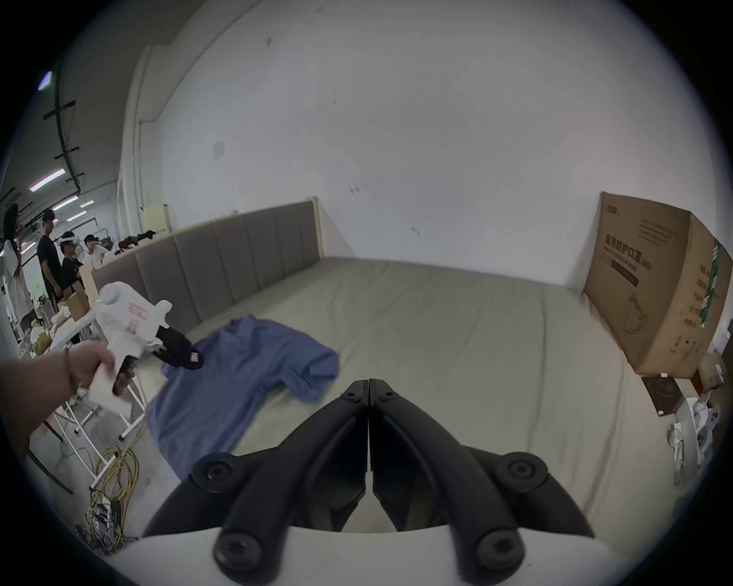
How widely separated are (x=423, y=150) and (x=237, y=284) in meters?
1.021

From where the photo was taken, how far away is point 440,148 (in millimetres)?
804

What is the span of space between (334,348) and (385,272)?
0.541 meters

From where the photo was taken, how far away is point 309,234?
3.879ft

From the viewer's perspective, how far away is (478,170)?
777 millimetres

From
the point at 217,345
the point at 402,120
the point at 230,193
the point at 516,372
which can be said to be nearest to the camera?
the point at 516,372

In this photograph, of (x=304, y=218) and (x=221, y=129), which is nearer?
(x=304, y=218)

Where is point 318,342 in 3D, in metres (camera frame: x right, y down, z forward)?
(-0.122, 0.125, 0.529)

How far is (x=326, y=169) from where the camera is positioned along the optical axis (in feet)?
3.582

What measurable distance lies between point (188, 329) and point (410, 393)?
2.575 feet

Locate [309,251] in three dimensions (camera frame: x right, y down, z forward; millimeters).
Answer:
(-326, -238, 1206)

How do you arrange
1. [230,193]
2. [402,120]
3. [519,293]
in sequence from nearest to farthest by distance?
[519,293] < [402,120] < [230,193]

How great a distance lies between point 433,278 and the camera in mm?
901

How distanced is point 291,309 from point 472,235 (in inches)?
33.44

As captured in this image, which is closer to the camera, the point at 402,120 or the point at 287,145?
the point at 402,120

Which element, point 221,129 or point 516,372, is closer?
point 516,372

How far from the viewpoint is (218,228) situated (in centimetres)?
68.9

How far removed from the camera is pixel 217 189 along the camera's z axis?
1.591m

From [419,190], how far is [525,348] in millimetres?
813

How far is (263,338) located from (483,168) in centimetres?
106.8

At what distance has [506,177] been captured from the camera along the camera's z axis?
730 mm

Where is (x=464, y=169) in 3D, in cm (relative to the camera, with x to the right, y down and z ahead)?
(43.5, -55.2, 80.3)

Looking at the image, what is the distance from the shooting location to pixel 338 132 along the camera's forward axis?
962 mm
